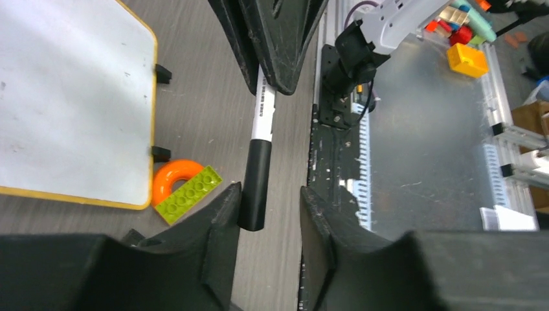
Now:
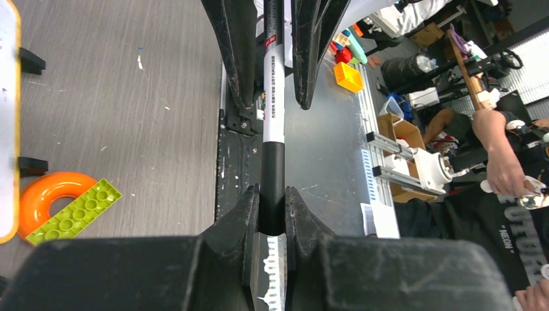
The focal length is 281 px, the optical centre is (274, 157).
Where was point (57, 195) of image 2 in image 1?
[177, 177]
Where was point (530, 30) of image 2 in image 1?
out of view
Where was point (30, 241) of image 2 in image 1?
[157, 211]
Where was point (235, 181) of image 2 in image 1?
[326, 174]
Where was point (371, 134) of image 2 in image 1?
[500, 126]
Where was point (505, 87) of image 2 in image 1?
out of view
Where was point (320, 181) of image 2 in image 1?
[425, 179]
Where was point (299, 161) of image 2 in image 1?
[399, 155]
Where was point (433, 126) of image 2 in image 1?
out of view
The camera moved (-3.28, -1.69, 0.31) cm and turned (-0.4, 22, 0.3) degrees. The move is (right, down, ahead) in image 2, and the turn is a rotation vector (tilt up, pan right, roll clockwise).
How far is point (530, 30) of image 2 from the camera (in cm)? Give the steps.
In image 1: out of view, so can't triangulate
Estimated depth ≈ 291.3 cm
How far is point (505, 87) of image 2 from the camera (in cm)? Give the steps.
In image 1: out of view, so can't triangulate
Estimated depth ≈ 300.2 cm
